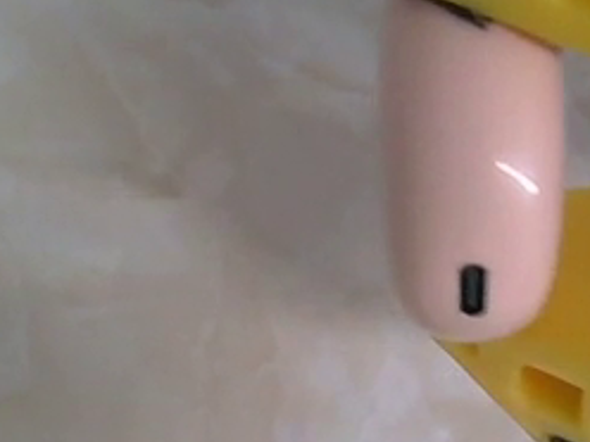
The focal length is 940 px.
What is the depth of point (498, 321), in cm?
10.9
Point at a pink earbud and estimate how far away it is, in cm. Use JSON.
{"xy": [472, 93], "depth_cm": 9.5}
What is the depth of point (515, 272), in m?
0.104
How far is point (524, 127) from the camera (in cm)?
9.7
